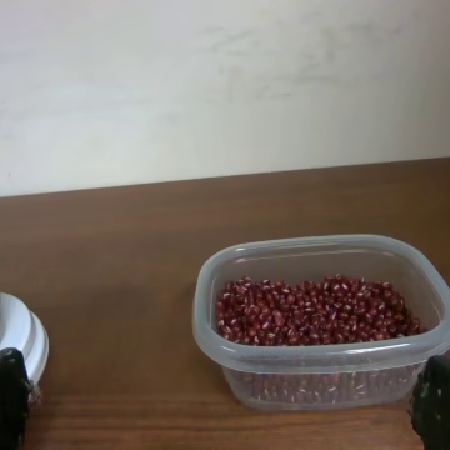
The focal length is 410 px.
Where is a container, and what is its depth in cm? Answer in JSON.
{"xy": [346, 375], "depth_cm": 23.4}
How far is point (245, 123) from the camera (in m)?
0.591
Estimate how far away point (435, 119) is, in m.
0.589
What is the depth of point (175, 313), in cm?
36.8
